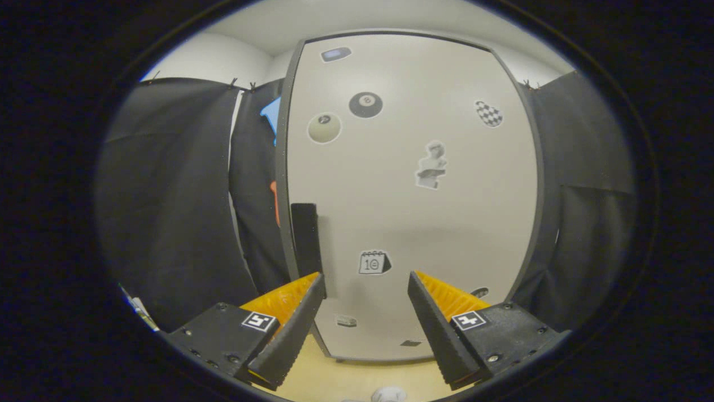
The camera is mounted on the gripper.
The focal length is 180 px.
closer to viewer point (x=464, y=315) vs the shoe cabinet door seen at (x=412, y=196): Point (x=464, y=315)
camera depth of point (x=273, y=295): 0.095 m
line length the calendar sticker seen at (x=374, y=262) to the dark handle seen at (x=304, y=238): 0.098 m
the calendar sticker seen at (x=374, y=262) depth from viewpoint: 0.234 m
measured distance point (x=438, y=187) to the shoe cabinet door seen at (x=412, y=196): 0.035 m
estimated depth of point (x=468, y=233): 0.209 m
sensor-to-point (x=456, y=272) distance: 0.218 m
